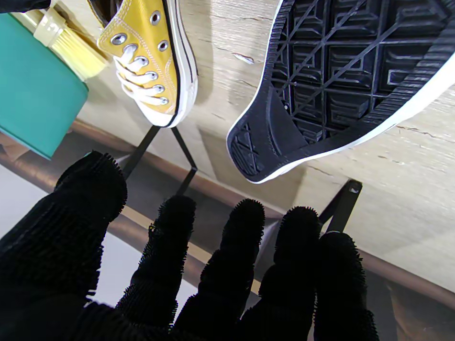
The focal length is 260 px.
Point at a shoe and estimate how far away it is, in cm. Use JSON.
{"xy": [142, 37], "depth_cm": 20.0}
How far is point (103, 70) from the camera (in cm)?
39.6
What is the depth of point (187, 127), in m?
0.417
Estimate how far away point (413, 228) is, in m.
0.309
